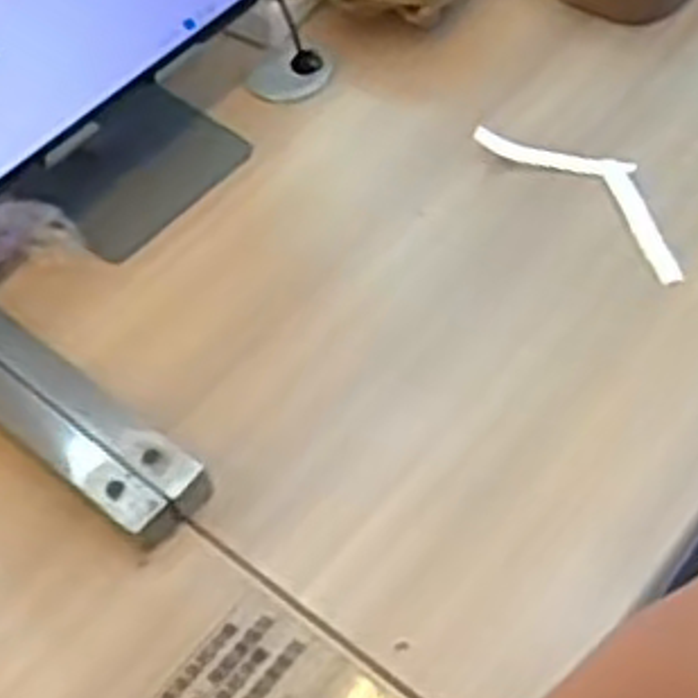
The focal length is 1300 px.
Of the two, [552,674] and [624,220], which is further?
[624,220]

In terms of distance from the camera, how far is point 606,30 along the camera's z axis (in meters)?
0.919

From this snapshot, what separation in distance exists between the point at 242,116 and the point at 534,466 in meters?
0.345

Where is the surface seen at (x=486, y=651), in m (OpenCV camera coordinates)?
(0.072, 0.156, 0.692)

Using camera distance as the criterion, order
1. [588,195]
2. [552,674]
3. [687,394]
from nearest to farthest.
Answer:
[552,674], [687,394], [588,195]

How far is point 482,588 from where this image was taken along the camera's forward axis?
714 millimetres

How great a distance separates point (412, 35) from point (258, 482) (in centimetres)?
37.0

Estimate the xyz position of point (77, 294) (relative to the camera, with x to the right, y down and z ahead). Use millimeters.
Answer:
(-171, -36, 849)

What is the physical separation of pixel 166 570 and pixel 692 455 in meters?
0.301

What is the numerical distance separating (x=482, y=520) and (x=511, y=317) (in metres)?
0.137

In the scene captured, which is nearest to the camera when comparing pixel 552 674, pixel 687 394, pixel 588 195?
pixel 552 674

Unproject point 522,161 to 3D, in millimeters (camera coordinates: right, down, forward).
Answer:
(117, -126, 866)

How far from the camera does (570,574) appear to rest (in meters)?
0.714

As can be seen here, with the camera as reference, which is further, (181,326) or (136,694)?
(181,326)

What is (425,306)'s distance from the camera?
822 millimetres

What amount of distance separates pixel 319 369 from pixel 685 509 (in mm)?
234

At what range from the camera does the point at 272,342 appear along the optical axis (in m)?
0.818

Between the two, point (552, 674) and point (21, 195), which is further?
point (21, 195)

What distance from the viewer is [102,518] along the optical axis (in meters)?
0.756

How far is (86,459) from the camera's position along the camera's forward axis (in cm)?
76.1

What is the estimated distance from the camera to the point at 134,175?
3.028 ft

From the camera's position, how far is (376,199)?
2.848 feet

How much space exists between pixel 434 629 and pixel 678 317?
0.247 metres
